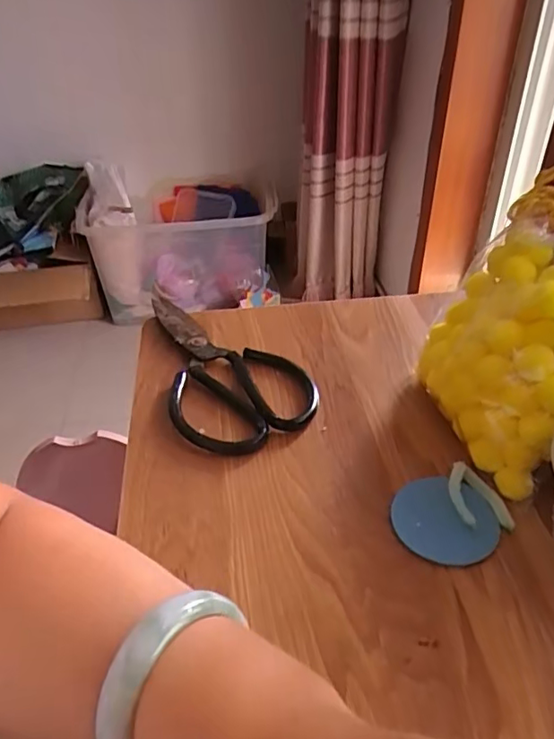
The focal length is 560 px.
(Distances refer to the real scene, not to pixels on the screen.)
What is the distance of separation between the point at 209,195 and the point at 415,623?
1538 millimetres

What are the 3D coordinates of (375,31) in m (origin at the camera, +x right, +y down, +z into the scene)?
(0.191, -0.656, 1.087)

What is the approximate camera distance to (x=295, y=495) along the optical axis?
331 mm

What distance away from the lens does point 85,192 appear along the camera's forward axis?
1.63 meters

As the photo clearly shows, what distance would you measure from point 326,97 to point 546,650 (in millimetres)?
1141

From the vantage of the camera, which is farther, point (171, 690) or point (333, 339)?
point (333, 339)

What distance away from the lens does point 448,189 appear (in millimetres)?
1167

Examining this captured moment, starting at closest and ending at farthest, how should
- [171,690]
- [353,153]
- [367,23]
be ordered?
1. [171,690]
2. [367,23]
3. [353,153]

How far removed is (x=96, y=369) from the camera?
1.76 metres

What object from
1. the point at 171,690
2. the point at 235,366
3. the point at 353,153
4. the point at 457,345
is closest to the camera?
the point at 171,690

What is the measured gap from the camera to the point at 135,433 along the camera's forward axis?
0.37m

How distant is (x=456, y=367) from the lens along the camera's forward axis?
34.2cm

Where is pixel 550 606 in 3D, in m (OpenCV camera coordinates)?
(0.135, 0.117, 0.276)

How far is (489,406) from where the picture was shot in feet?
1.05

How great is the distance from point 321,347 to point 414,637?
228 mm

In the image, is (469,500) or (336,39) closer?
(469,500)

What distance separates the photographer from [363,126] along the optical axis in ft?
4.09

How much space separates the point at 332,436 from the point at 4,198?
1425mm

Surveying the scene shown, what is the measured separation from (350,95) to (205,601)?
118.3cm

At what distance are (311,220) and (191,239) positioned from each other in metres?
0.33

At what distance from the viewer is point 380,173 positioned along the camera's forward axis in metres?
1.29

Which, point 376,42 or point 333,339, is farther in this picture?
point 376,42

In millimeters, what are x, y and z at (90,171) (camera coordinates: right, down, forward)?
(-529, -562, 1589)
